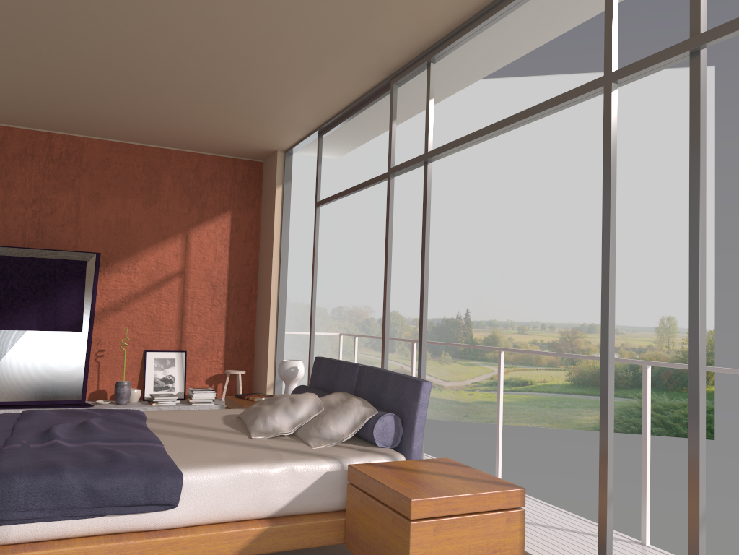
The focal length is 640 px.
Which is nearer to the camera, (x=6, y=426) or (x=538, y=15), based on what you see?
(x=6, y=426)

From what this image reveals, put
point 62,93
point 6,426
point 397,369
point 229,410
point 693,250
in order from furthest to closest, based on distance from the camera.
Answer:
point 397,369 > point 62,93 > point 229,410 > point 6,426 > point 693,250

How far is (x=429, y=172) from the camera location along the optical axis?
176 inches

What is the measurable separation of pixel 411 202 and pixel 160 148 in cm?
1746

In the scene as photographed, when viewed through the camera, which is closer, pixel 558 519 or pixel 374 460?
pixel 374 460

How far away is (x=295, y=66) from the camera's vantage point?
16.0 ft

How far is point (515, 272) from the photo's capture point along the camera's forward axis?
76.0ft

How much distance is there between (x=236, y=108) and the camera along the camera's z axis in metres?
5.93

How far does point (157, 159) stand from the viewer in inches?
289

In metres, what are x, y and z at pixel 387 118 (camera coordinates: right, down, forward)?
(0.17, -1.50, 6.07)

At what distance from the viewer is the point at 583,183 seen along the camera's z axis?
2281 centimetres

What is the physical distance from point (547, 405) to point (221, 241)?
17682 millimetres

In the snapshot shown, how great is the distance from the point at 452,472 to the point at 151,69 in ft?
12.8

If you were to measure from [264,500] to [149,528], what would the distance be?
1.67 ft

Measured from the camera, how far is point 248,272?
7750 millimetres

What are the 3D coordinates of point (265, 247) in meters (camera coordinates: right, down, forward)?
(-1.22, -0.35, 7.57)

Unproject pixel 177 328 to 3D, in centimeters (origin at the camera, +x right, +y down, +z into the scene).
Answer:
(-221, 59, 736)

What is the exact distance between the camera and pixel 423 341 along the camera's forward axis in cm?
440

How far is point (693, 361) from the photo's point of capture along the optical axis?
249 centimetres

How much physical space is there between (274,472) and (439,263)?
21.1 m

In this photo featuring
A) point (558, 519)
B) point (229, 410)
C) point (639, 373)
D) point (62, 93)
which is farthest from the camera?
point (639, 373)

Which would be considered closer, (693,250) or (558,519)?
(693,250)

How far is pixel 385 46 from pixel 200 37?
4.21 feet
